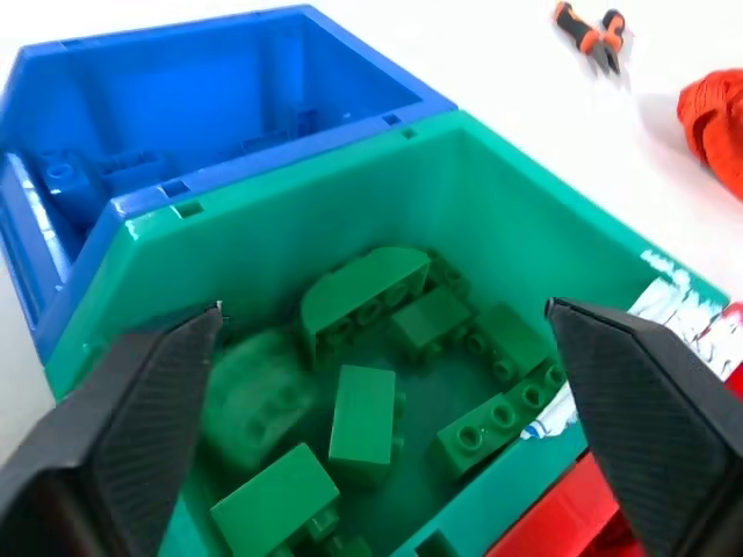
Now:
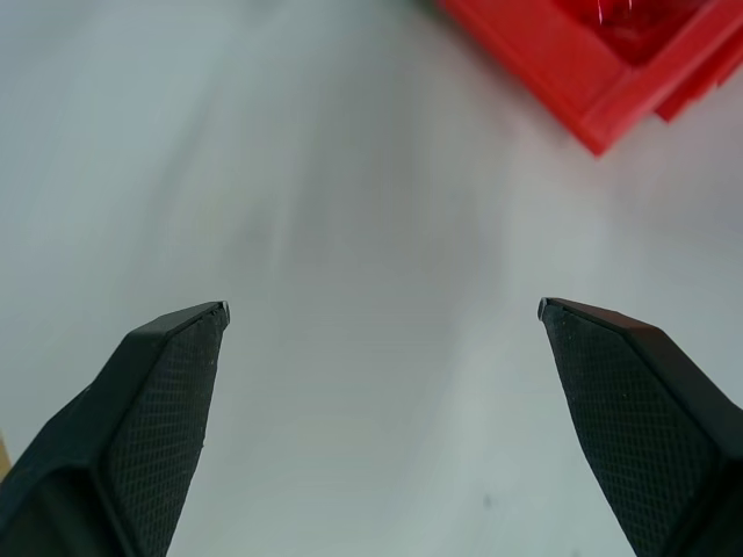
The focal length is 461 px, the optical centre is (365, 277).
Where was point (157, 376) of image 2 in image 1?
on the gripper
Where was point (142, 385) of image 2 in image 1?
on the gripper
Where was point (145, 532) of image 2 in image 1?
on the gripper
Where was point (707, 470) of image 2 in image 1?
on the gripper
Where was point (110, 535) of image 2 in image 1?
on the gripper
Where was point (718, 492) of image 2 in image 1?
on the gripper
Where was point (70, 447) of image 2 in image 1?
on the gripper
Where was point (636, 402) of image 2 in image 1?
on the gripper
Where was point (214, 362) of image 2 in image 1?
on the gripper
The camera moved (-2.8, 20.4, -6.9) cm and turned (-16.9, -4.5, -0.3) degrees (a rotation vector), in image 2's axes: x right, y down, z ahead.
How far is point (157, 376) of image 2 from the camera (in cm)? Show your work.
Same point in image 1: it moves with the camera, so can't triangulate
Estimated depth ≈ 6.8 cm
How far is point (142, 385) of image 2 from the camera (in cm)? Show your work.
Same point in image 1: it moves with the camera, so can't triangulate
Estimated depth ≈ 6.4 cm
